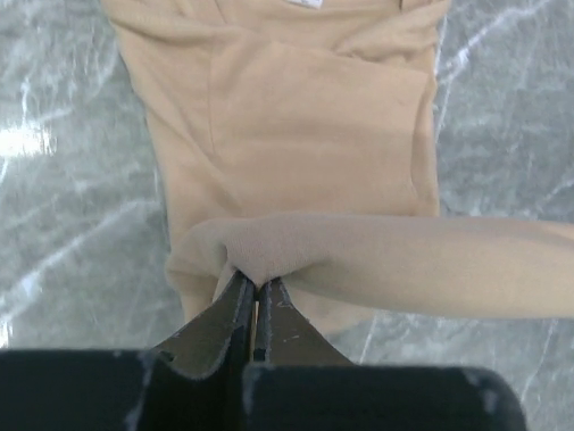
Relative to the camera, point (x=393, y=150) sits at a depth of 36.8 centimetres.
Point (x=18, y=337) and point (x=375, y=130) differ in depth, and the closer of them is point (x=18, y=337).
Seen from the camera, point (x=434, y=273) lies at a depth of 16.4 centimetres.
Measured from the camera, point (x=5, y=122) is 25.2 centimetres away.
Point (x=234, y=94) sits 30.8 centimetres from the camera.
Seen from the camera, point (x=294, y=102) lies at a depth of 32.9 centimetres.
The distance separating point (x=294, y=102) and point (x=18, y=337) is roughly 23.9 centimetres.
